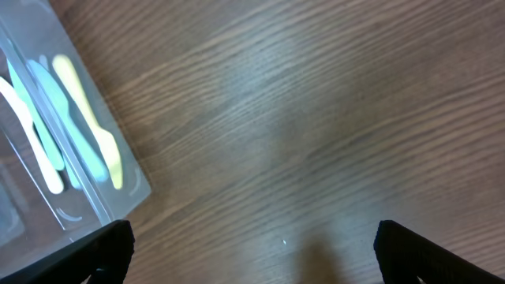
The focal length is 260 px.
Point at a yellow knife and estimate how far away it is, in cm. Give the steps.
Pixel: (61, 63)
Edges: (59, 54), (122, 179)
Apparent span = sqrt((122 - 59)**2 + (179 - 54)**2) = 140 px
Real span ~ 16.8 cm
Distance = focal length * real span / apparent span = 260 * 16.8 / 140 = 31.2 cm
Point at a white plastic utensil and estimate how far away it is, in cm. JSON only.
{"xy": [50, 173], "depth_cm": 34.2}
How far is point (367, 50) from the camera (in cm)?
25.9
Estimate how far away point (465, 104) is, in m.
0.25
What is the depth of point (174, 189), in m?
0.33
